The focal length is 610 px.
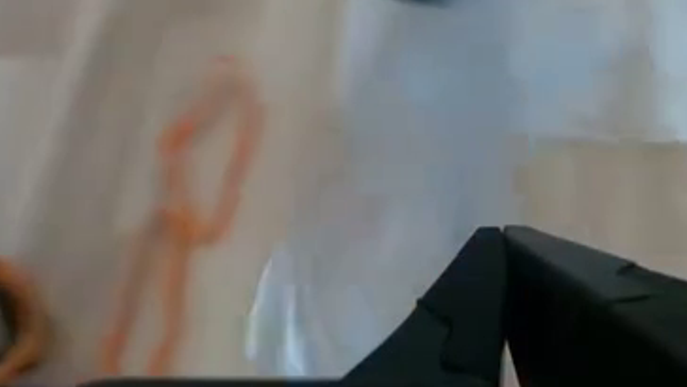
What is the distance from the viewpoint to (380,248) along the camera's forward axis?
0.232 m

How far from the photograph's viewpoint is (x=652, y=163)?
0.735ft

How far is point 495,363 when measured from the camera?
62mm

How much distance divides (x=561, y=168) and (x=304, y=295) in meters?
0.108

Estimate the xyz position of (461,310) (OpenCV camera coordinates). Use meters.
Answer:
(0.014, 0.014, 0.073)

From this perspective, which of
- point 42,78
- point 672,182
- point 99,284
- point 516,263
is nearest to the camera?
point 516,263

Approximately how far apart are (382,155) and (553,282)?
170 mm

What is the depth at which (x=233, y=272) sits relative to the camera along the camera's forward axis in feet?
0.781

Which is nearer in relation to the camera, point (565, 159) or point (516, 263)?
point (516, 263)

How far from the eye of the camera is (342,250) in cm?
23.4

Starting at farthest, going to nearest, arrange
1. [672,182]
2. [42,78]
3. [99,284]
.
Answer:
[42,78]
[99,284]
[672,182]

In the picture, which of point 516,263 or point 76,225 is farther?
point 76,225

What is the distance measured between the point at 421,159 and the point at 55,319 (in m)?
0.146

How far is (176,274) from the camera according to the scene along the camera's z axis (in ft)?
0.793

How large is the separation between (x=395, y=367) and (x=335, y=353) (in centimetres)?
16.4

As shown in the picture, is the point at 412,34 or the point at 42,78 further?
the point at 42,78

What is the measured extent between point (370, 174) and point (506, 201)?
0.177ft

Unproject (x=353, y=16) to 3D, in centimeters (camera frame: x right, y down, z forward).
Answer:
(0.5, -7.9, 27.1)

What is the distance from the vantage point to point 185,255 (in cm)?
24.4

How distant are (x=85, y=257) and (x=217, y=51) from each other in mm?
99

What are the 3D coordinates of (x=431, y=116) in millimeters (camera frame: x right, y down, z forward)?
(36, -32, 247)

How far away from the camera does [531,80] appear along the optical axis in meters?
0.245

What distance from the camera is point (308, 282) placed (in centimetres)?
23.2
